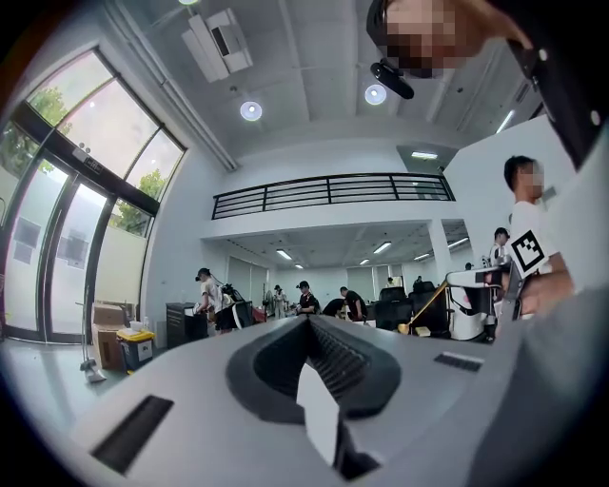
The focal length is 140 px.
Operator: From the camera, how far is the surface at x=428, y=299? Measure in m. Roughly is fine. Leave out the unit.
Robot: 1.77
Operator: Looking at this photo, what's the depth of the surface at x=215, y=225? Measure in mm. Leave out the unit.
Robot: 3219
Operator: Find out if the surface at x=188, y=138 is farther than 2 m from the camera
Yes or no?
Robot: Yes
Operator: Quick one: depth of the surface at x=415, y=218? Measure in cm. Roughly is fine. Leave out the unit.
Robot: 246
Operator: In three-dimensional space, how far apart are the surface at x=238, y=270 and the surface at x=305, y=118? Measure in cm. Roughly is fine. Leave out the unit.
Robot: 557
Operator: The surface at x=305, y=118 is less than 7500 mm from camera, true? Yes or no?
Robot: Yes
